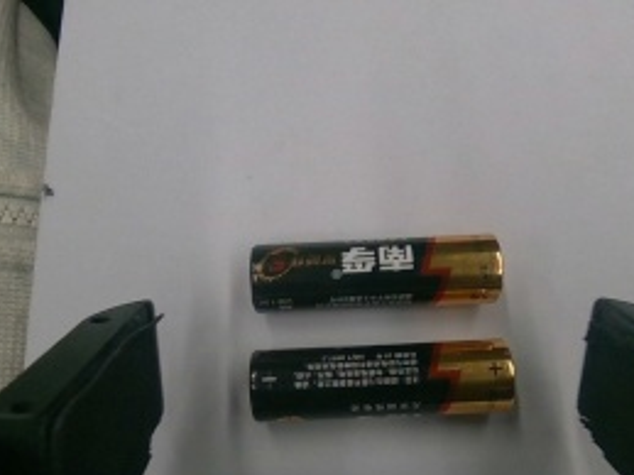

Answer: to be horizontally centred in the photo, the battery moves left.
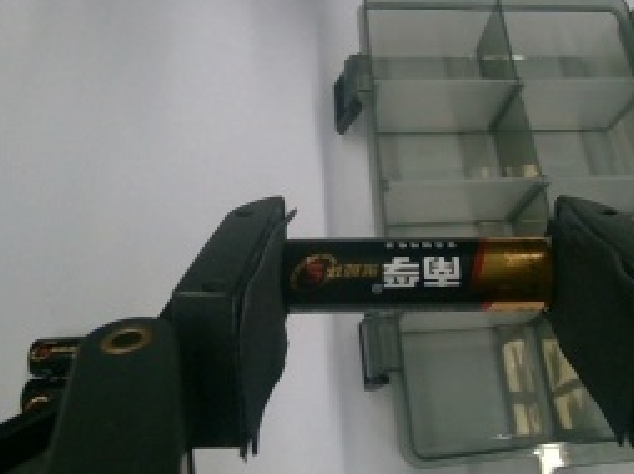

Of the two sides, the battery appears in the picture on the right.
